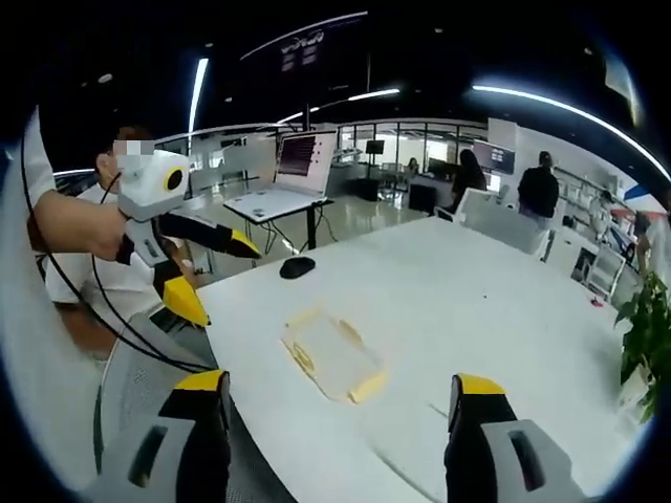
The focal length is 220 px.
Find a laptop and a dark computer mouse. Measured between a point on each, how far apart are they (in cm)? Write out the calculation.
Laptop: at (306, 152), depth ≈ 70.6 cm
Dark computer mouse: at (295, 266), depth ≈ 56.9 cm
Difference in the image plane ≈ 40.9 cm
Depth difference = 70.6 - 56.9 = 13.7 cm
Total distance = √(difference in the image plane² + depth difference²) = √(40.9² + 13.7²) = 43.1 cm
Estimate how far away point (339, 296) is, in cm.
49.3
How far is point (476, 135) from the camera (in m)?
3.434
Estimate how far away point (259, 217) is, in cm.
57.7
